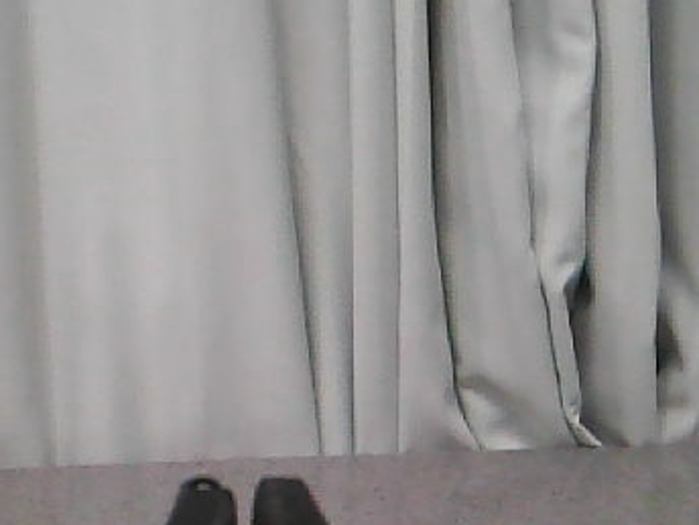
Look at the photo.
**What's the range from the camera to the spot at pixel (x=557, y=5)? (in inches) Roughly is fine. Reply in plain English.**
From the lens, the spot at pixel (x=557, y=5) is about 28in away.

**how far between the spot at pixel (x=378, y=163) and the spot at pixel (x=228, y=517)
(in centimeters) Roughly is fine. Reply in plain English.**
The distance of the spot at pixel (x=378, y=163) from the spot at pixel (x=228, y=517) is about 61cm.

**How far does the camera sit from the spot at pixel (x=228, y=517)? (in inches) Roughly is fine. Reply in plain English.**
The spot at pixel (x=228, y=517) sits 4in from the camera.

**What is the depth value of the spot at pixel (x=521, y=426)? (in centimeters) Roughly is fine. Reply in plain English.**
The spot at pixel (x=521, y=426) appears at a camera distance of 77cm.

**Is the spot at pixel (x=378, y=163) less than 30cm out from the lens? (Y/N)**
N

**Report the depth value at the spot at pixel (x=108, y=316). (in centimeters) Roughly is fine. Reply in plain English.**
From the lens, the spot at pixel (x=108, y=316) is about 72cm away.

